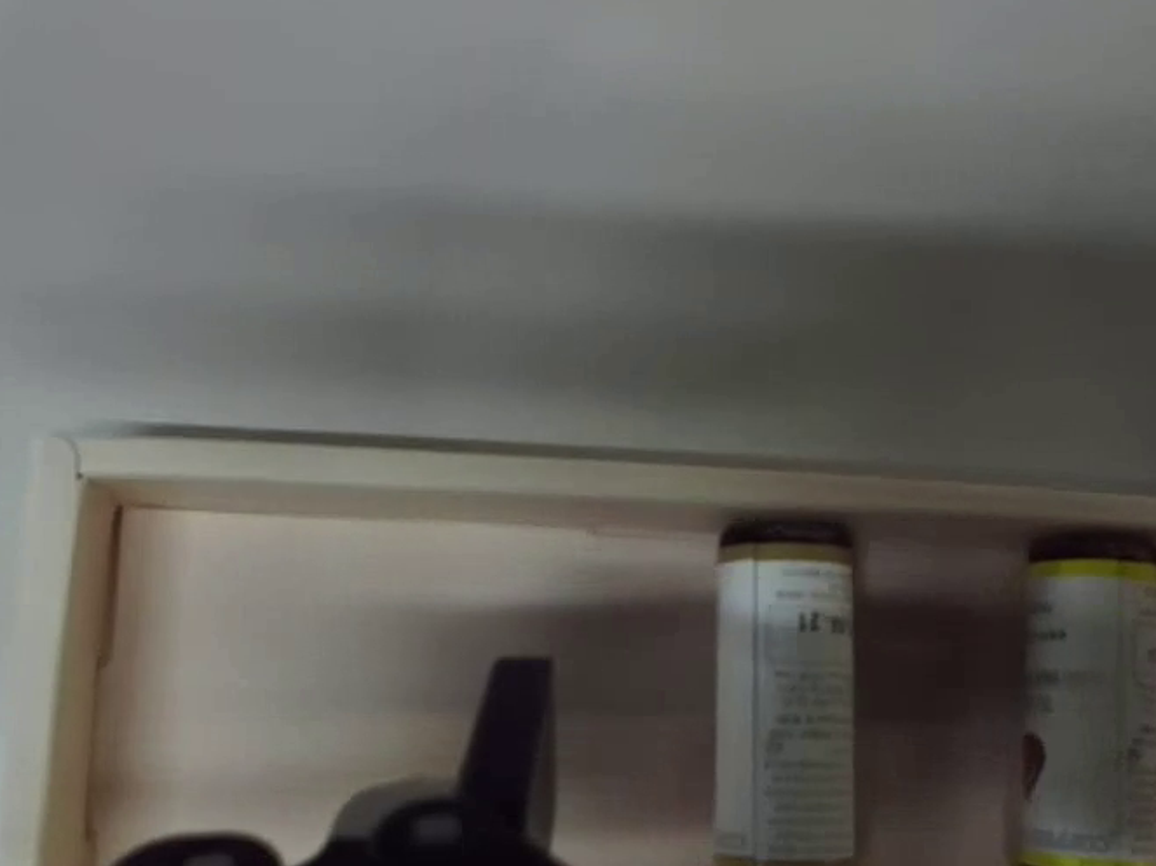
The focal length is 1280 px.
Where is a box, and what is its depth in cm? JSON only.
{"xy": [412, 469], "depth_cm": 20.8}
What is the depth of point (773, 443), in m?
0.248
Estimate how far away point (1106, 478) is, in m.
0.263
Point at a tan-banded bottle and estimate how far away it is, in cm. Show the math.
Pixel: (785, 718)
Endpoints: (715, 756), (853, 756)
Size in the image = 853 - 715 = 138 px
True size ≈ 2.3 cm
Depth = focal length * true size / size in the image = 1280 * 2.3 / 138 = 21.3 cm
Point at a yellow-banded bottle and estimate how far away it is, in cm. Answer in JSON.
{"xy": [1094, 739], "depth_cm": 22.8}
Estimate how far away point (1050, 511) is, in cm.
23.0
